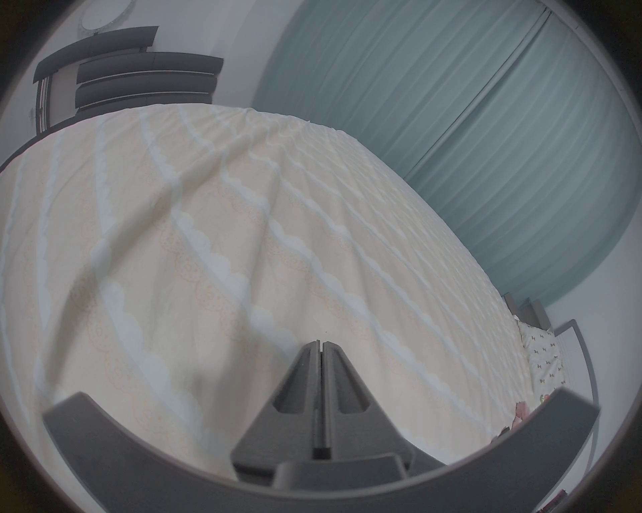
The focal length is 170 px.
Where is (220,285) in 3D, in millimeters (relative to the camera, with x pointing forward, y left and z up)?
(110, 69, -20)

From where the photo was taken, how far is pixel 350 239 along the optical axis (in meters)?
0.223

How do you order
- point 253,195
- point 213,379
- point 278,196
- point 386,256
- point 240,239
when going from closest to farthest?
point 213,379, point 240,239, point 253,195, point 278,196, point 386,256

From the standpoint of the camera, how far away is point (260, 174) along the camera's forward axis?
0.688ft

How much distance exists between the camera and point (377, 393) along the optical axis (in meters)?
0.116

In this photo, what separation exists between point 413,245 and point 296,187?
0.835ft

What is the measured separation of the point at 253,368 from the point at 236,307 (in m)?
0.041

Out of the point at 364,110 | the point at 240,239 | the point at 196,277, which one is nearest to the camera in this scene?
the point at 196,277

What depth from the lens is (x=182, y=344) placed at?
3.05 inches

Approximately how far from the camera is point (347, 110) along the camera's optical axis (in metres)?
1.047

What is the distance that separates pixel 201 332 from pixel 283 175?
221 millimetres

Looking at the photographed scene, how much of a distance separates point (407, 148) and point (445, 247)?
86.7 centimetres

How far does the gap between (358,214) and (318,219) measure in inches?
3.85

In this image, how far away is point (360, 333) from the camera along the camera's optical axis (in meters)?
0.146

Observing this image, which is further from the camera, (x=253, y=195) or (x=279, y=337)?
(x=253, y=195)

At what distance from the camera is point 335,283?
0.543 feet

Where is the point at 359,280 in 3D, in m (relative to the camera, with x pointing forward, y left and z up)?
(0.185, -0.043, -0.027)

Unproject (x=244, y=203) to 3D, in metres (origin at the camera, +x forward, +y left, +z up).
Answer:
(0.165, 0.077, 0.054)

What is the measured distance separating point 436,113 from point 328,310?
4.416 ft

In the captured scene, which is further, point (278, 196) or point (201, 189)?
point (278, 196)

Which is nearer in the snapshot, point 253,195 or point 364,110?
point 253,195

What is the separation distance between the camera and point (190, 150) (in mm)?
165

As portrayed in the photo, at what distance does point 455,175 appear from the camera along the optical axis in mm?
881
